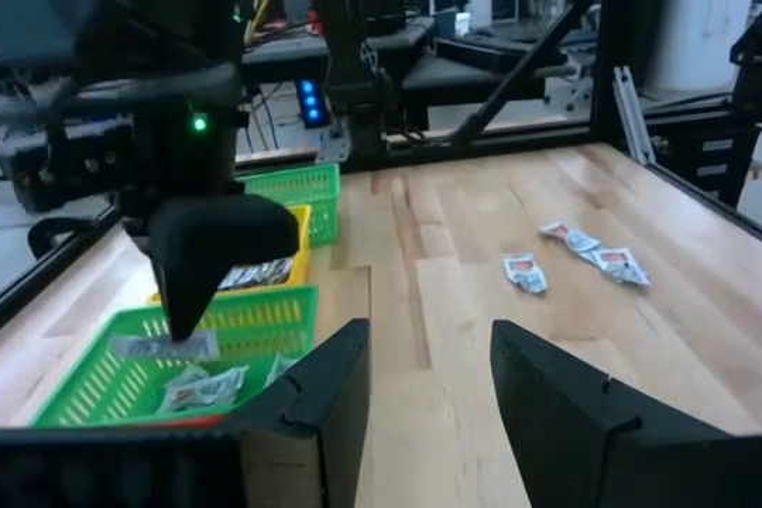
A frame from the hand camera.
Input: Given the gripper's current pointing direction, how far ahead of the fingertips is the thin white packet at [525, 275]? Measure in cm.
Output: 28.6 cm
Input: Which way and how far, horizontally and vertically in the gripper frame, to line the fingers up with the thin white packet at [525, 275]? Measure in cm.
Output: right 11.0 cm, then down 10.0 cm
